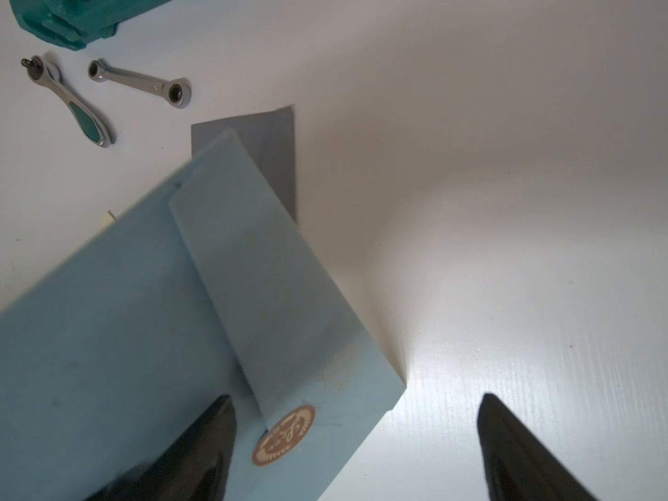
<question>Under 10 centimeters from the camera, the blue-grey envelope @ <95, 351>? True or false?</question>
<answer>true</answer>
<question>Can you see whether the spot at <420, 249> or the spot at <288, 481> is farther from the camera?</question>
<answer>The spot at <420, 249>, I'd say.</answer>
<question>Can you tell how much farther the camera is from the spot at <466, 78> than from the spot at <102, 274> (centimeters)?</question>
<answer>It's 13.0 centimeters deeper.</answer>
